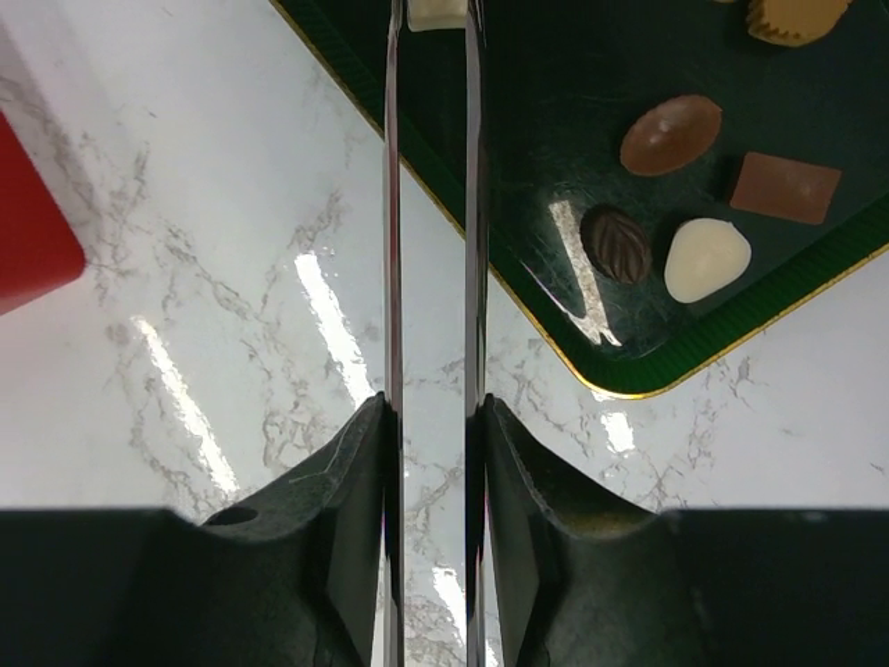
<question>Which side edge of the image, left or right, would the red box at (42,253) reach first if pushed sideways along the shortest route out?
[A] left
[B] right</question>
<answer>A</answer>
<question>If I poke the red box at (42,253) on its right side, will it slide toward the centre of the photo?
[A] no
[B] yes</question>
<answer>A</answer>
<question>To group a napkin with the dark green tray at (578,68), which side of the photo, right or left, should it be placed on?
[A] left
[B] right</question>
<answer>B</answer>
